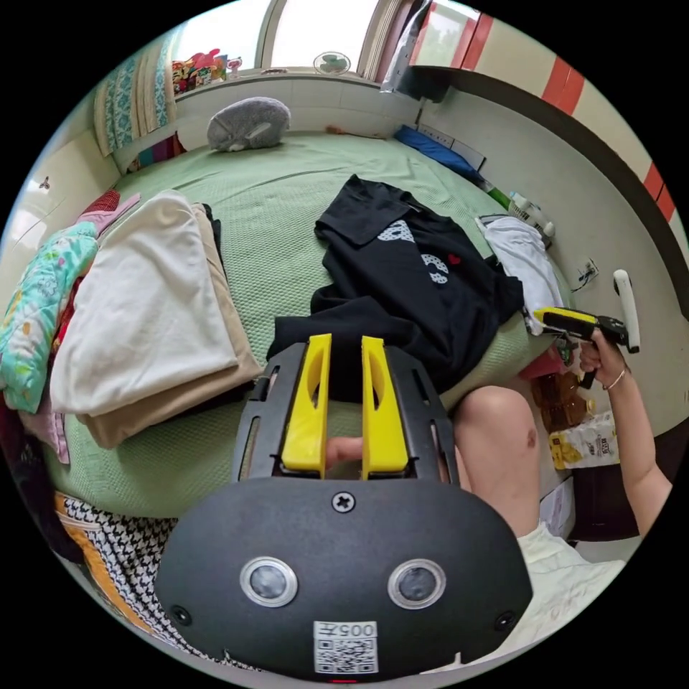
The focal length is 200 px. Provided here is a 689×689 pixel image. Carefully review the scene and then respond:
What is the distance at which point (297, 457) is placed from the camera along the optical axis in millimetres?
63

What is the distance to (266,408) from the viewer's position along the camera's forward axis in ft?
0.253

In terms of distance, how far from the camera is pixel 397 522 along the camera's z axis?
0.042m

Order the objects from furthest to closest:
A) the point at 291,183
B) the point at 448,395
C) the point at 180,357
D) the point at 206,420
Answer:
the point at 291,183 > the point at 448,395 > the point at 206,420 > the point at 180,357

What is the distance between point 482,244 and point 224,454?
706 mm

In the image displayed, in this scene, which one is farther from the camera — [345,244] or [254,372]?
[345,244]

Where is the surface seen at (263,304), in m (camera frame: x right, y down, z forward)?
(-0.124, -0.066, 0.273)

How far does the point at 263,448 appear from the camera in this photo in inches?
2.52

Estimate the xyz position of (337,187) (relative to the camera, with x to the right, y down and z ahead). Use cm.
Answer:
(-2.8, -43.2, 43.3)

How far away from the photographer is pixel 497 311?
330 mm

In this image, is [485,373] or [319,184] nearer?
[485,373]

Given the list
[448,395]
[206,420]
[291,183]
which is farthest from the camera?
[291,183]

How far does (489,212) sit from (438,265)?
0.617 meters

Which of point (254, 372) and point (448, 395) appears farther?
point (448, 395)

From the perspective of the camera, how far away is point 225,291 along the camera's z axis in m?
0.224

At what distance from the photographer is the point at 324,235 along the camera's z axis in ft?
1.107

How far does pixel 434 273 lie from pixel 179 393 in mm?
408

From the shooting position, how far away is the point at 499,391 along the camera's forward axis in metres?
0.260

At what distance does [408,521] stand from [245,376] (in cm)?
21.3

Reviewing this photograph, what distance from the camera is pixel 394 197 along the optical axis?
0.421 m

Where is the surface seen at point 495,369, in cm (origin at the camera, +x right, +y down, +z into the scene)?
(28.1, 3.8, 32.2)

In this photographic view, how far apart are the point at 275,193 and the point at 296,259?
0.257 meters

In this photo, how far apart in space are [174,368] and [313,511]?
20.8 centimetres
